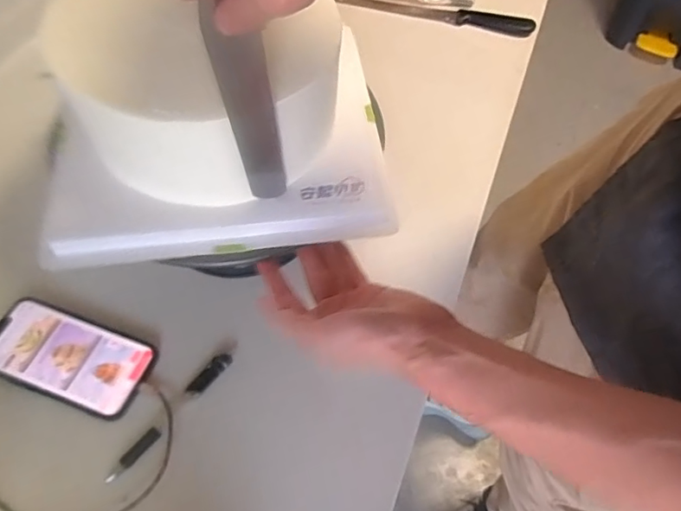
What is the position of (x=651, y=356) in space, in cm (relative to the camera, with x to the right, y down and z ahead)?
(20.7, 6.8, 34.1)

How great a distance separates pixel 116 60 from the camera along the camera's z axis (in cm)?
38.3

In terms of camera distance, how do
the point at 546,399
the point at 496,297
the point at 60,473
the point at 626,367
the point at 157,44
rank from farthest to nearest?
the point at 496,297, the point at 60,473, the point at 157,44, the point at 626,367, the point at 546,399

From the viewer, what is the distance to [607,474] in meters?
0.263

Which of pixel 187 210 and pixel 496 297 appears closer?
pixel 187 210

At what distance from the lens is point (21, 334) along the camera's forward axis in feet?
1.677

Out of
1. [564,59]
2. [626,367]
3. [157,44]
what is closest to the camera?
[626,367]

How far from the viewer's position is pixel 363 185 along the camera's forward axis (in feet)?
1.448

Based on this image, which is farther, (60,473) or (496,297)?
(496,297)

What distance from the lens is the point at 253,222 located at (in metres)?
0.423

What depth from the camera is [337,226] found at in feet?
1.420

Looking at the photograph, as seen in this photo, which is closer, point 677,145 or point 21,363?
point 677,145

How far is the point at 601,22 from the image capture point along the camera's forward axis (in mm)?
2136

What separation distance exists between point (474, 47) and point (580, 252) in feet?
1.620

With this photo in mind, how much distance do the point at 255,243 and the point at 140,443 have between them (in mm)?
205

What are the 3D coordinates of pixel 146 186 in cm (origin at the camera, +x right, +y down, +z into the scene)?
(-14.8, -5.3, 41.8)

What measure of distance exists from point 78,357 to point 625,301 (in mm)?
461

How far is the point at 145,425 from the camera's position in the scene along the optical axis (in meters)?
0.482

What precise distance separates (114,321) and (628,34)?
7.245 ft

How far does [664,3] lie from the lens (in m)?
1.816

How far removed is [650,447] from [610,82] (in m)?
1.988

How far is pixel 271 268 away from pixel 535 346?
0.255 m

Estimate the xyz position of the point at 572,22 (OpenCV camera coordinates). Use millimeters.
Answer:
(986, -990, 2170)
